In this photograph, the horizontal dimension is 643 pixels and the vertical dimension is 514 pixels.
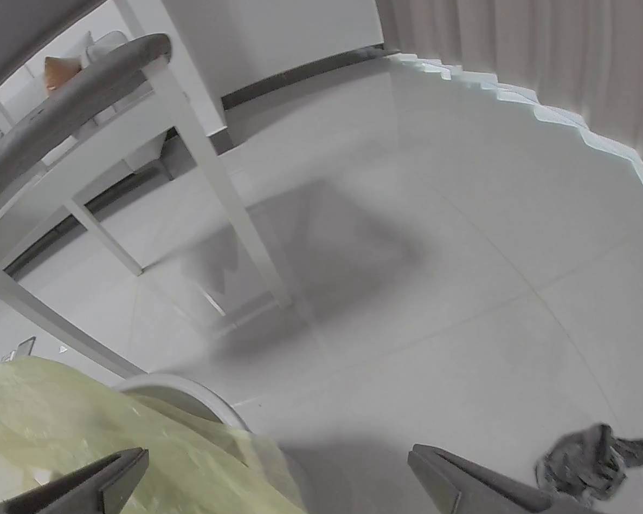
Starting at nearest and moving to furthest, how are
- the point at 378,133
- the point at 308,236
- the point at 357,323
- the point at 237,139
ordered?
the point at 357,323, the point at 308,236, the point at 378,133, the point at 237,139

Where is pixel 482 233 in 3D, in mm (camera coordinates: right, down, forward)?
(322, -56, 540)

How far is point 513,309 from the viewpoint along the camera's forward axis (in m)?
0.414

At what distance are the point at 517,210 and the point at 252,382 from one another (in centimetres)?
63.5

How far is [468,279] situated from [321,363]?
0.961 ft

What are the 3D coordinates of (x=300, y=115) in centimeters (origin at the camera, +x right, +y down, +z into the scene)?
(-7.7, -63.5, 122.2)

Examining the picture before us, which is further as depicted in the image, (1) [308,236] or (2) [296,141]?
(2) [296,141]

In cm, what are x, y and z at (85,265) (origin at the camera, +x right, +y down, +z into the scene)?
(-89.7, -0.5, 85.5)

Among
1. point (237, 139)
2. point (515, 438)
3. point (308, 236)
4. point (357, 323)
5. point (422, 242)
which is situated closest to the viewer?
point (515, 438)

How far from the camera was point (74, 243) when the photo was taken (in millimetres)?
1047

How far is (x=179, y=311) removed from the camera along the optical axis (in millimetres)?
564

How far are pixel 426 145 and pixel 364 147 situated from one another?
185 millimetres

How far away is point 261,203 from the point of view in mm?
777

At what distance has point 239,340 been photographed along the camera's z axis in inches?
18.86

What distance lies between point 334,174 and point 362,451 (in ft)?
2.236

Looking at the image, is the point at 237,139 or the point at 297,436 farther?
the point at 237,139

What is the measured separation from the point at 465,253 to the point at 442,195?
183 millimetres

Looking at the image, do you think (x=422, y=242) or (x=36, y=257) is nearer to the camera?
(x=422, y=242)

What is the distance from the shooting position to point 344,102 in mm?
1219

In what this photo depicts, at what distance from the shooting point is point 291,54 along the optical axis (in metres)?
1.587

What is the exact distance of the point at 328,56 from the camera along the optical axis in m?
1.656

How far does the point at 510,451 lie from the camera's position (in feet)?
0.903

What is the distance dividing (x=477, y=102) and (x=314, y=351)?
113.8 centimetres
